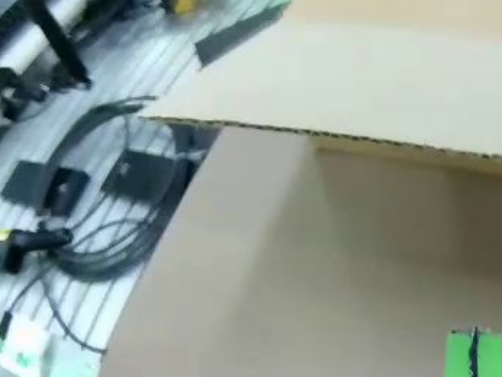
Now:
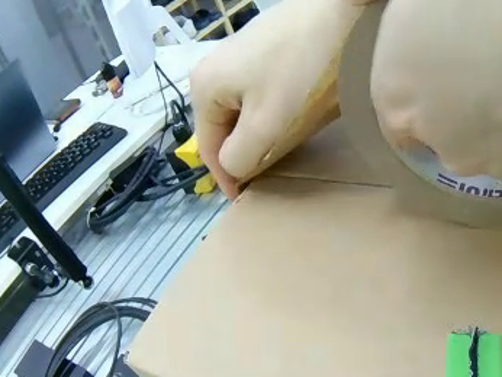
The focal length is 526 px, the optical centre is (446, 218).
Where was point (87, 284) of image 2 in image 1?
[86, 87]
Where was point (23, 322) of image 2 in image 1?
[2, 148]
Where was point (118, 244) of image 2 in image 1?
[99, 62]
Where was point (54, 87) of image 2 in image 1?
out of view
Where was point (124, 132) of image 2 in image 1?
out of view
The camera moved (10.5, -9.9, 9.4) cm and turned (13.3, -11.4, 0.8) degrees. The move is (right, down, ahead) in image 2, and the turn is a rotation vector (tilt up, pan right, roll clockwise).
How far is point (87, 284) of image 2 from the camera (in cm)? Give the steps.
Same point in image 1: (86, 87)
Lens distortion: too large to triangulate
Depth: about 51.2 cm
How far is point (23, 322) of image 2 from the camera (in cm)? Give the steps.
Same point in image 1: (2, 148)
Lens distortion: too large to triangulate
Depth: about 57.8 cm
